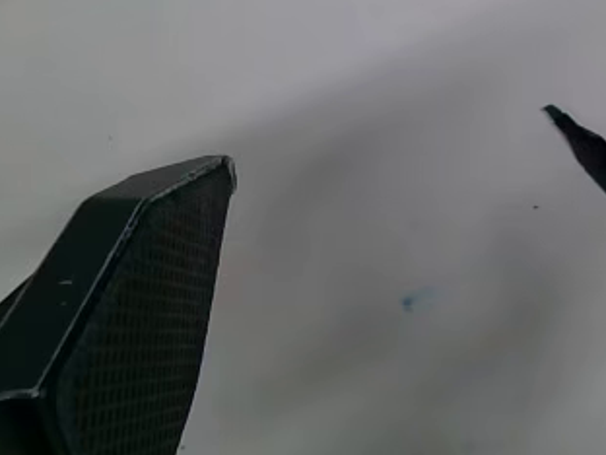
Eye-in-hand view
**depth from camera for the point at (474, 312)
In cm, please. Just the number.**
22

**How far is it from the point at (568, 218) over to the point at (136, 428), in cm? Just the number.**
19

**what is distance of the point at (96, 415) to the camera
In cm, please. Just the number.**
7

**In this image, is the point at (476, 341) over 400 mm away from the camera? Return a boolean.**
False

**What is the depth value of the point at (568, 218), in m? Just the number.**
0.23

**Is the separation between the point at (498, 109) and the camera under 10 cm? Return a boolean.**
False

